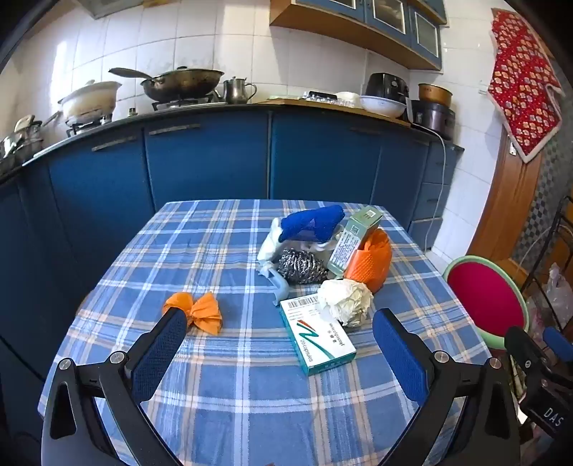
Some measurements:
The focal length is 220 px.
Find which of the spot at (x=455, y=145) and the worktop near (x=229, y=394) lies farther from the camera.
The spot at (x=455, y=145).
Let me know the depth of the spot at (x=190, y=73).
53.3 cm.
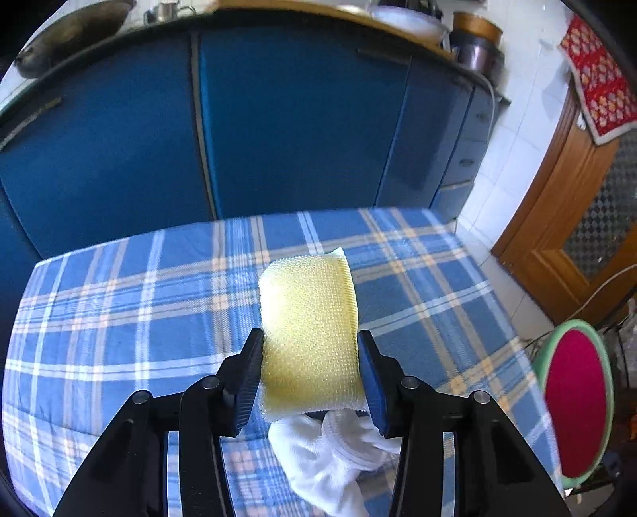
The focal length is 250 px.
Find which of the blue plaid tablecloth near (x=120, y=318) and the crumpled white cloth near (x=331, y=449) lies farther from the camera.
The blue plaid tablecloth.
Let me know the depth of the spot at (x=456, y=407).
6.4 cm.
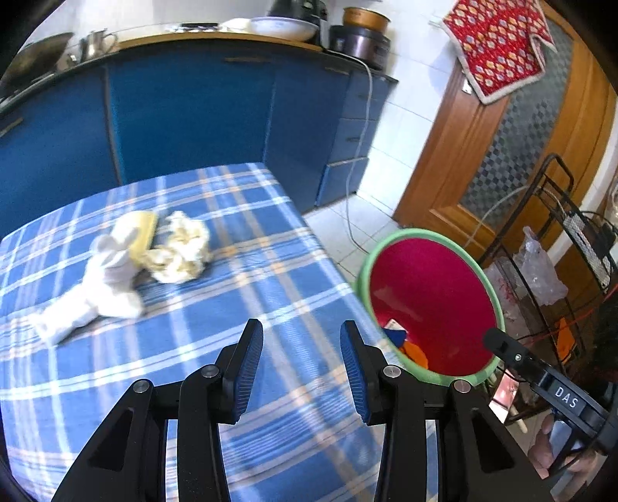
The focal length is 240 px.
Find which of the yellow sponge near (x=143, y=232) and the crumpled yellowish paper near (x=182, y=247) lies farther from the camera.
The yellow sponge.
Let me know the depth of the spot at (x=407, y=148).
109.1 cm.
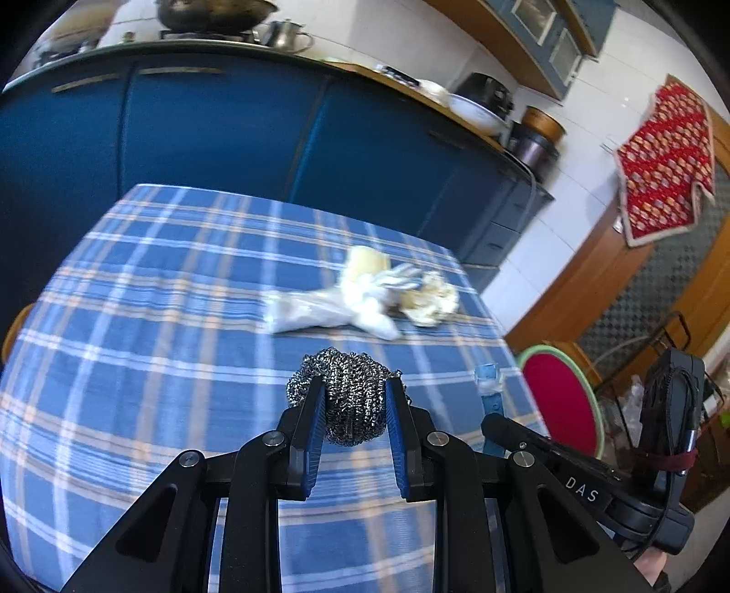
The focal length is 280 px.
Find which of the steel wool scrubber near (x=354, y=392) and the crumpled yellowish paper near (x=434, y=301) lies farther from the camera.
The crumpled yellowish paper.
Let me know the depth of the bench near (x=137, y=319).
18.2 cm.
